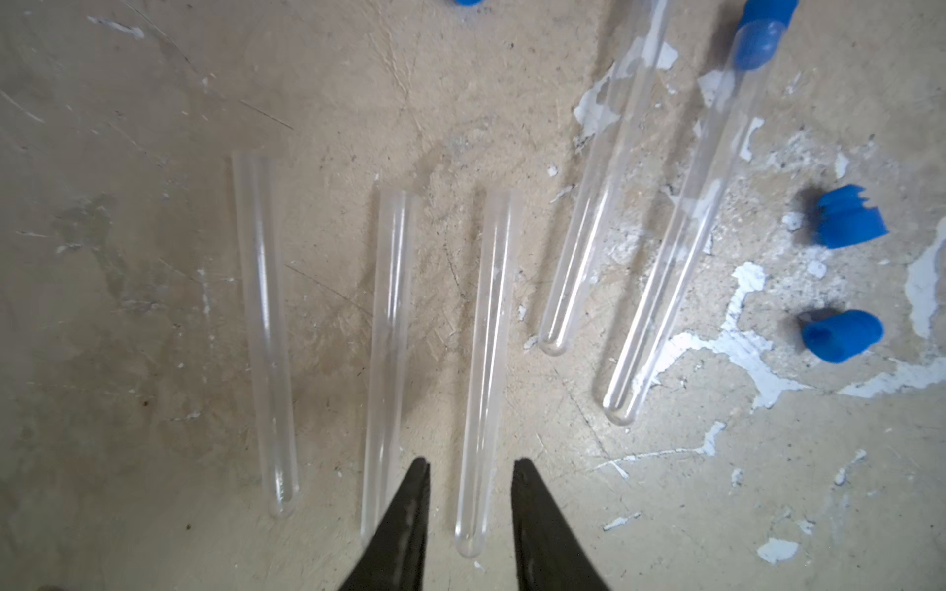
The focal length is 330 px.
> In 3D, how far are the fingertips from the test tube at (x=622, y=115)?
[A] 7.2 centimetres [B] 13.8 centimetres
B
> Could you tell me the side and height adjustment to line the gripper up with the blue stopper at (x=839, y=337)?
[A] right: 14.3 centimetres and up: 1.5 centimetres [B] left: 14.3 centimetres and up: 1.5 centimetres
A
> What's the forward offset of the blue stopper at (x=839, y=337) from the fingertips along the tool axis?
[A] 8.2 centimetres [B] 4.5 centimetres [C] 14.9 centimetres
B
